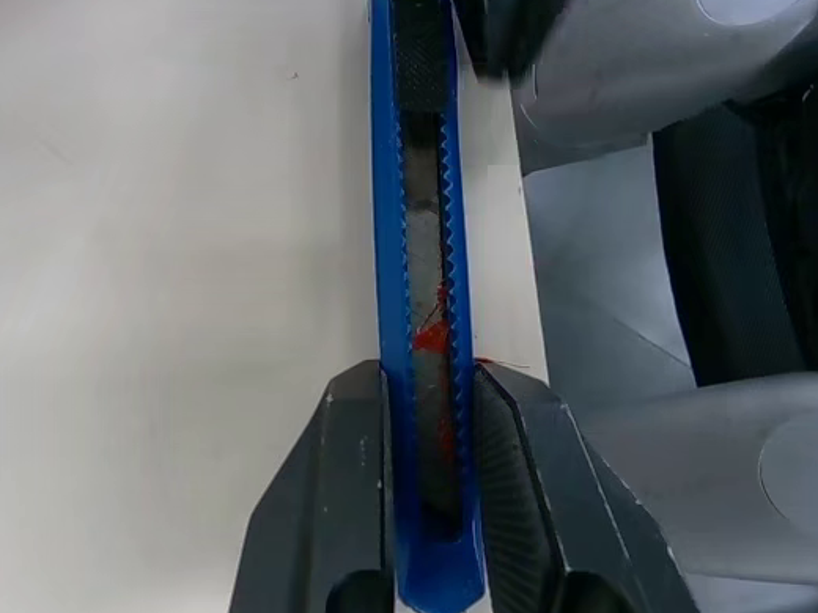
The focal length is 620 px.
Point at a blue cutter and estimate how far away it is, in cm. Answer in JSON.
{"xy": [425, 294], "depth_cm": 10.0}
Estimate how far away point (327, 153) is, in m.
0.110
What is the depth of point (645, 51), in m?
0.235
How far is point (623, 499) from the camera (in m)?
0.067
